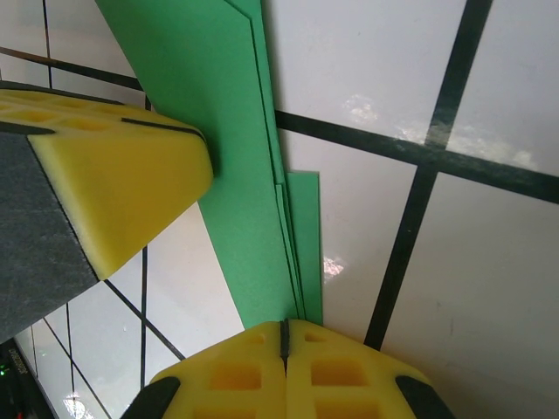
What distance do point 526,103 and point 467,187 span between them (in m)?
0.015

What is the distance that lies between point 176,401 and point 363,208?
2.02 inches

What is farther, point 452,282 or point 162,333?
point 162,333

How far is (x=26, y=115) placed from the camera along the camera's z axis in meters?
0.083

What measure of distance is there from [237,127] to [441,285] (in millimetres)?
61

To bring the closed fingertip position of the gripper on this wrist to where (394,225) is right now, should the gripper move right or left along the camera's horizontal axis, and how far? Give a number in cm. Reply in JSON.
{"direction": "right", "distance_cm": 2.2}

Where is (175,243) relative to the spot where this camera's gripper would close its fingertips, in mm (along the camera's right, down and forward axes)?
(-40, -23, 34)

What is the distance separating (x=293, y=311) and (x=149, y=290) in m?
0.082

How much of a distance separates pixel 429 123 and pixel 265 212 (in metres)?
0.045

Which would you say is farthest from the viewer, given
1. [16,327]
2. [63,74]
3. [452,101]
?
[63,74]

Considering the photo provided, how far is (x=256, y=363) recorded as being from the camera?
0.070m

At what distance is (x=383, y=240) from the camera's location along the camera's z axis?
0.073m

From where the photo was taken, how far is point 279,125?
8.6 centimetres

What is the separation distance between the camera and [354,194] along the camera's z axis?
76 millimetres

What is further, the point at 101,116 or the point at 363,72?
the point at 101,116

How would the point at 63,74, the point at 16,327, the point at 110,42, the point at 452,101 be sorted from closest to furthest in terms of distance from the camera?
1. the point at 452,101
2. the point at 16,327
3. the point at 110,42
4. the point at 63,74

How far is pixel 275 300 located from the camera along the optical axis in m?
0.096

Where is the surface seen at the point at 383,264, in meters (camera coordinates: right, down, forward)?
(0.022, 0.011, 0.074)

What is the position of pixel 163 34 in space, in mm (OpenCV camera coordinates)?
(-34, -52, 100)

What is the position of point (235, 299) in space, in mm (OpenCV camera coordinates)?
(-14, 27, 108)

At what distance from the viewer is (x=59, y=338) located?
0.854 ft

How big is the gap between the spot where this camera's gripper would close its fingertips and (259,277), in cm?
1.9

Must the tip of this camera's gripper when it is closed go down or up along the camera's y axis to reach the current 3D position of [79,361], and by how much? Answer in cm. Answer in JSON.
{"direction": "down", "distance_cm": 6.8}

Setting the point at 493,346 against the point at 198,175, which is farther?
the point at 198,175

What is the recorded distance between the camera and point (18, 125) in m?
0.071

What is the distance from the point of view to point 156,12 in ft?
0.324

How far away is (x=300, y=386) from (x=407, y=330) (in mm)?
27
